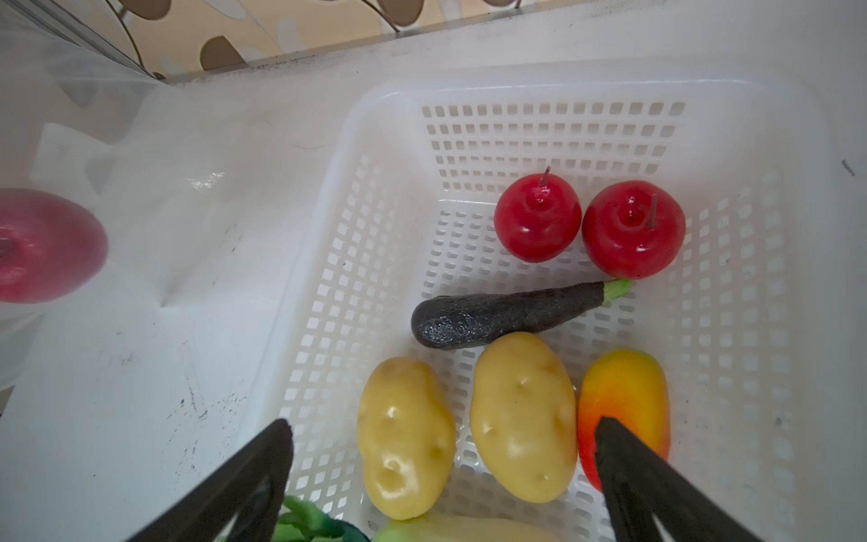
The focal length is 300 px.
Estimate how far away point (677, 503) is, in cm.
6.5
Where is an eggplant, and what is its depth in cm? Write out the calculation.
Position in the image: (453, 322)
Opposite edges: (411, 326), (590, 309)
Apparent size = sqrt((590 - 411)^2 + (326 - 309)^2) = 180 px
Real size ≈ 13.0 cm
Depth = focal length * real size / apparent size = 300 * 13.0 / 180 = 21.7 cm
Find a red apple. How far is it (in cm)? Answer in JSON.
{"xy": [633, 232], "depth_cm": 19.2}
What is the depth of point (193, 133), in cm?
45.8
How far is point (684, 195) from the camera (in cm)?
20.2
